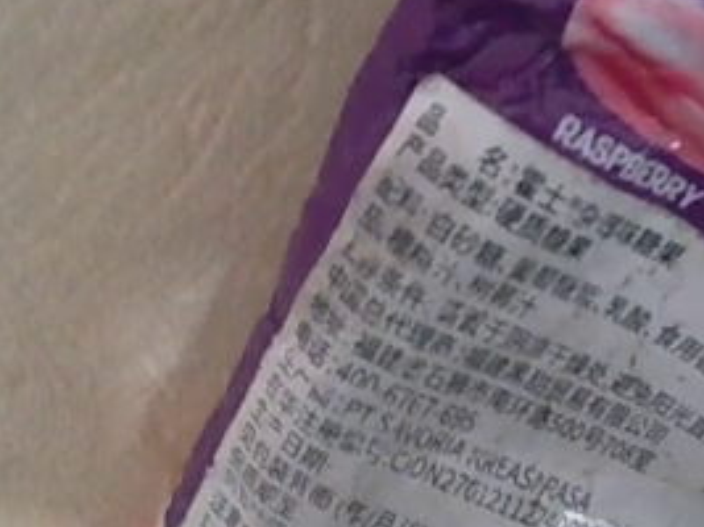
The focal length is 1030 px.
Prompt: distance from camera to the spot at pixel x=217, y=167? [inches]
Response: 3.7 in.

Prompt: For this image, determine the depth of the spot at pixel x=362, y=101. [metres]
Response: Around 0.076 m.

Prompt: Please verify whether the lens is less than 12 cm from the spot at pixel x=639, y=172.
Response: yes

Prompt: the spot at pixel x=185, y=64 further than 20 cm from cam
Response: no

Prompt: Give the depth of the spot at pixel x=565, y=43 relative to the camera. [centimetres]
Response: About 6.5 cm.

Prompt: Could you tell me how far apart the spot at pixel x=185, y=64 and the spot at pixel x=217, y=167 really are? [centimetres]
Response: roughly 1.0 cm

